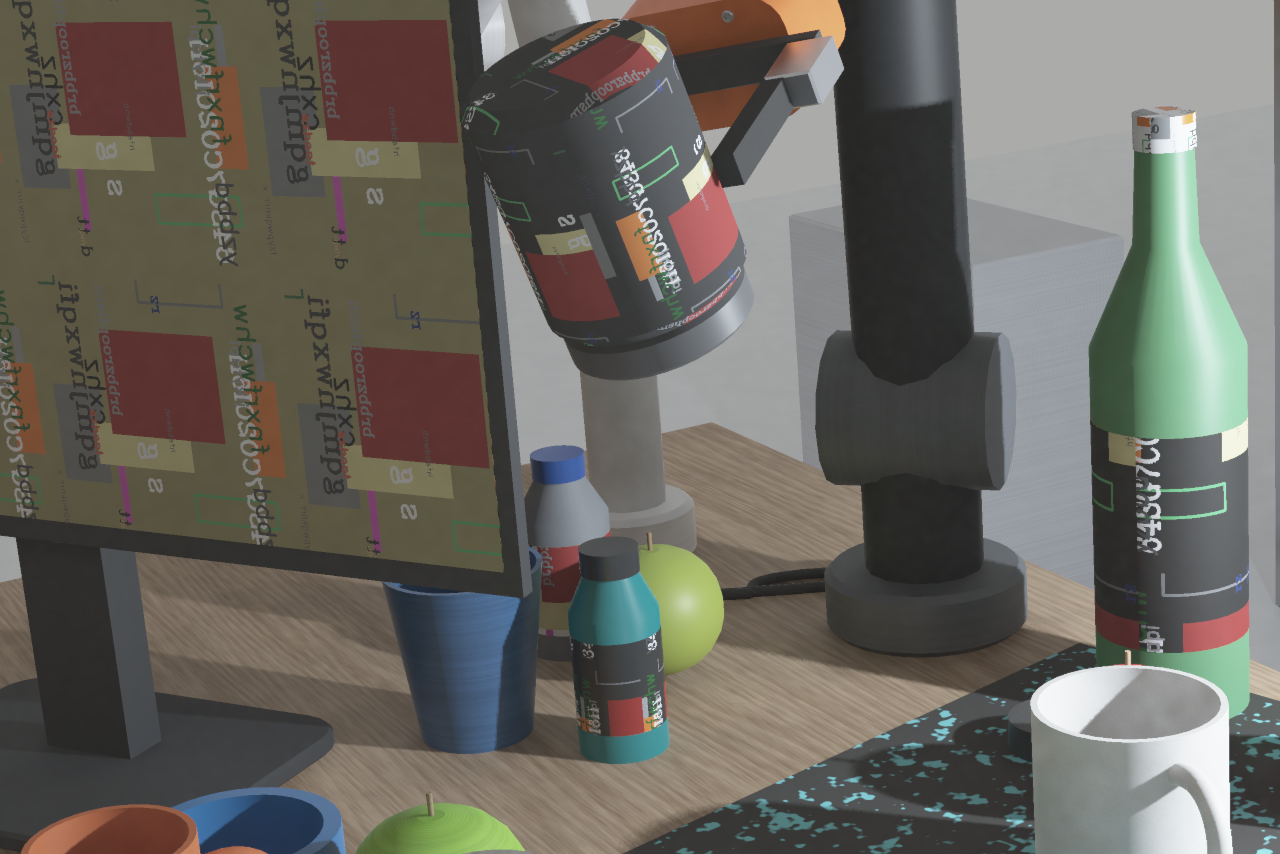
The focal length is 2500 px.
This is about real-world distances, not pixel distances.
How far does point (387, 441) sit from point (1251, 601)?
2486 millimetres

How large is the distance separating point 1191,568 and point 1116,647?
5.9 centimetres

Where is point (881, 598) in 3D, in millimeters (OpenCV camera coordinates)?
(130, 93, 1349)

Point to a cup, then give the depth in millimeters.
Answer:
(469, 662), 1252 millimeters

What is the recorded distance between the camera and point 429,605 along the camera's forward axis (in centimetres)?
124.1

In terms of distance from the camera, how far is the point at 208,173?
1130 mm

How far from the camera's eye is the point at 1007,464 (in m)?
1.37

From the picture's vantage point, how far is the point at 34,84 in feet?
3.82

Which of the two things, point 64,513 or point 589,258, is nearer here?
point 589,258

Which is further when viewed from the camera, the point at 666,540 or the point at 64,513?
the point at 666,540

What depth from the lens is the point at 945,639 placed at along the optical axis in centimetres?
134.5

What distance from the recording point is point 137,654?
4.180ft

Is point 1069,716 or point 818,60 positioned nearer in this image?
point 818,60

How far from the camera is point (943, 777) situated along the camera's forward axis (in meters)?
1.20

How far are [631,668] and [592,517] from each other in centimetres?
15.4

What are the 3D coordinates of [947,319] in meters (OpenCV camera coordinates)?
(0.162, -0.057, 1.318)

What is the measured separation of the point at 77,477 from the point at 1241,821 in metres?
0.58

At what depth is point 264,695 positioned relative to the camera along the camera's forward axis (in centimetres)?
137.1
